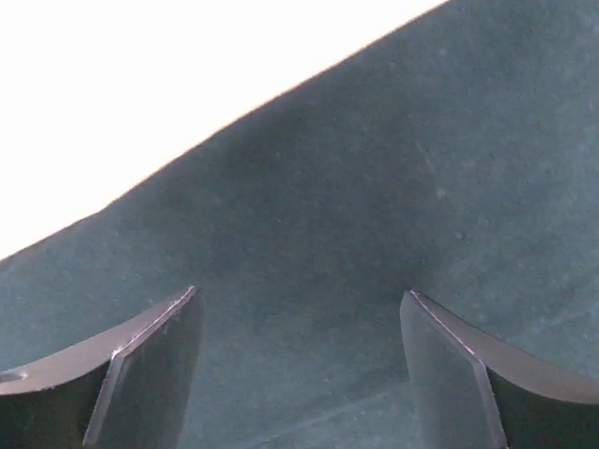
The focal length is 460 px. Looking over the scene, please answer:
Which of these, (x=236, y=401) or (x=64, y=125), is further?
(x=236, y=401)

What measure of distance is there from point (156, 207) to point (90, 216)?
29 millimetres

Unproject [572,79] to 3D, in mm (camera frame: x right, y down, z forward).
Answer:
(79, -42, 131)

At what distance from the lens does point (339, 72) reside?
0.139 meters

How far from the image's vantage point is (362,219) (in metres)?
0.151

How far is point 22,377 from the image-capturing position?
74 millimetres

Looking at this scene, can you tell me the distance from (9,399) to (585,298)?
0.161 m

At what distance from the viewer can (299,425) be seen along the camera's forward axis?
18.0 centimetres

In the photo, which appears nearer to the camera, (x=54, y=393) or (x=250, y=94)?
(x=54, y=393)

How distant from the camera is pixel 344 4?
0.436ft

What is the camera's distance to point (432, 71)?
0.446 feet

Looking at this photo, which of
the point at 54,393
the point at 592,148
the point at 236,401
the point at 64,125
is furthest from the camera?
the point at 236,401

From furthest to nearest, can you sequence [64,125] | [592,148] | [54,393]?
[64,125] → [592,148] → [54,393]

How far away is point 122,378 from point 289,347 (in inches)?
3.54

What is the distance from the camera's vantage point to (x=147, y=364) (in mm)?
99

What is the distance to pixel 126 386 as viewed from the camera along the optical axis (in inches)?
3.46

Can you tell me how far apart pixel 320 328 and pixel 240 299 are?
0.102 feet

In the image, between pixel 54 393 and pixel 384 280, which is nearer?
pixel 54 393

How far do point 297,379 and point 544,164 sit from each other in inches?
4.52

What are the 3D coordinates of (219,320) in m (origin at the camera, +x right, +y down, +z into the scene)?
(-0.030, 0.036, 0.170)

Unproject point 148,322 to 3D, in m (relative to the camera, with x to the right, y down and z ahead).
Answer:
(-0.036, 0.024, 0.109)

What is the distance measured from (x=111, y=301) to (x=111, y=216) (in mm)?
34

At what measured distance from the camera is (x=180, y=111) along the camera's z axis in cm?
14.9
